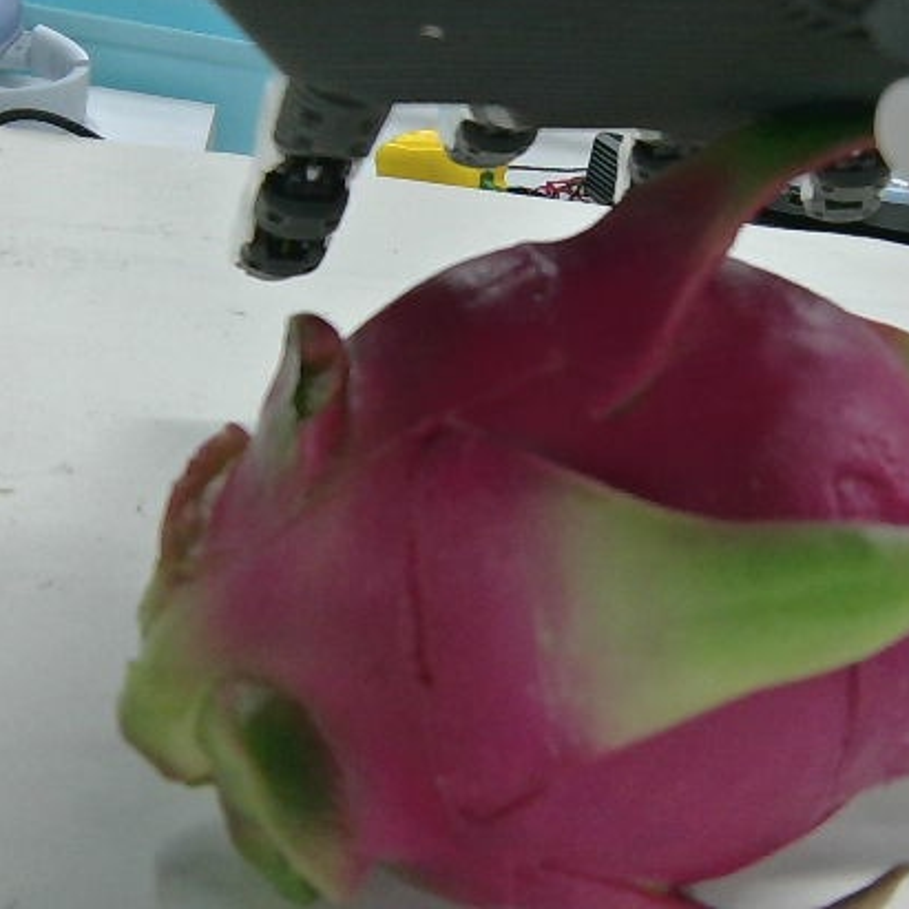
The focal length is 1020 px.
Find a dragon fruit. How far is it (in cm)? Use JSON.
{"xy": [598, 565], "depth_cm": 11.3}
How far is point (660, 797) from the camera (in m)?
0.120
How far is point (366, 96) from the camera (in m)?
0.106
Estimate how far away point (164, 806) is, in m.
0.168
